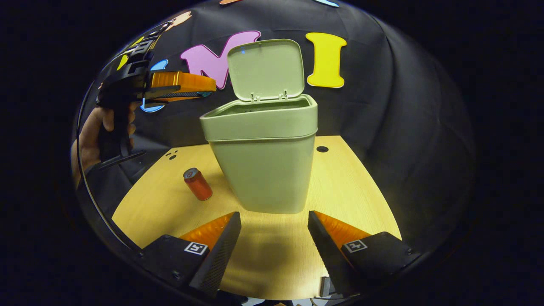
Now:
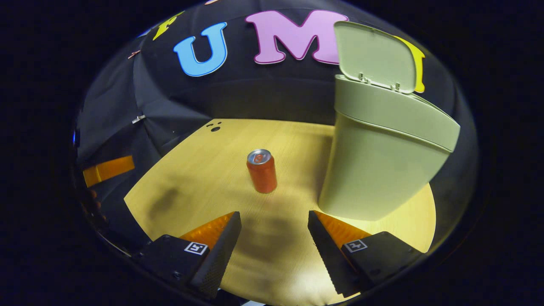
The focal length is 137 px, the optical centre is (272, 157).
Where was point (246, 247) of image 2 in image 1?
hidden
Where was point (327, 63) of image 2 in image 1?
hidden
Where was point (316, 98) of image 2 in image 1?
hidden
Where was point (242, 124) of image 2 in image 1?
[193, 150]
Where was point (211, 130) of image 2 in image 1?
[169, 158]
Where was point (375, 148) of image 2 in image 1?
[231, 153]
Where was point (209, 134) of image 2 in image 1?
[168, 162]
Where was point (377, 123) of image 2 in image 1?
[220, 137]
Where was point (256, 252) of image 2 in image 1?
hidden
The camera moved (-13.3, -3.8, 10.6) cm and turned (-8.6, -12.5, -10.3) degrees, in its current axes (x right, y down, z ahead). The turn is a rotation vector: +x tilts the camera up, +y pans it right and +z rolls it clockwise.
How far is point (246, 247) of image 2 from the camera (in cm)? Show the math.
In image 1: hidden, so can't triangulate
Estimated depth ≈ 22.4 cm
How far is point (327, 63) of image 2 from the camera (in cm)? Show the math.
In image 1: hidden, so can't triangulate
Estimated depth ≈ 32.2 cm
